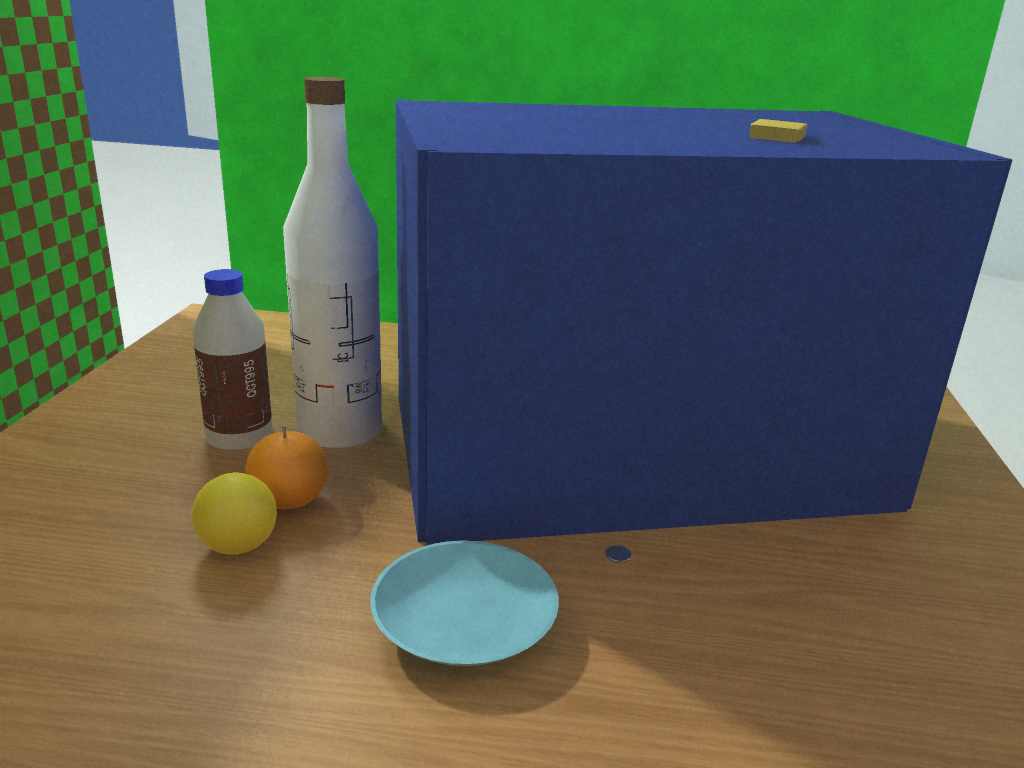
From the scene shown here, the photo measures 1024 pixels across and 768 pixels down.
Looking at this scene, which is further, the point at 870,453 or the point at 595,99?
the point at 595,99

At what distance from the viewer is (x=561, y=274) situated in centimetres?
54.7

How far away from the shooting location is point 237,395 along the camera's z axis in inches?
27.88

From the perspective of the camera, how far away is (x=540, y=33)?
98.3cm

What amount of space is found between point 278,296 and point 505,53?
0.450 metres

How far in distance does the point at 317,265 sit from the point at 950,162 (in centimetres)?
46.1

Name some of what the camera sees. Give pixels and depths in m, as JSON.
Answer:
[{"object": "plug", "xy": [778, 130], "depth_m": 0.598}, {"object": "bowl", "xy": [464, 602], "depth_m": 0.555}]

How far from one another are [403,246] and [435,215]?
159 mm

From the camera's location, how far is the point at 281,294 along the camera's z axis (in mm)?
1171

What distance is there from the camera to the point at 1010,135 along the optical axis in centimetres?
332.4

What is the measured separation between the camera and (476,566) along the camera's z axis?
581 mm

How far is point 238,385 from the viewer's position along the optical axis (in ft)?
2.313

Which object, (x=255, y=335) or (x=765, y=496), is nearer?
(x=765, y=496)

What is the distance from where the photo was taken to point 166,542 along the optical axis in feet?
1.986

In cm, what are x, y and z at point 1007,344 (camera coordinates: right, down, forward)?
(164.3, -13.1, 280.6)

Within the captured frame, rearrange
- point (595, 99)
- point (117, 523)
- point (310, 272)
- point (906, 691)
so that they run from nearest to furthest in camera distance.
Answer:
point (906, 691), point (117, 523), point (310, 272), point (595, 99)

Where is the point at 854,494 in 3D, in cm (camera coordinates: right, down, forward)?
(27.1, 8.8, 67.0)

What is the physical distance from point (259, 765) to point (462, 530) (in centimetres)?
22.2
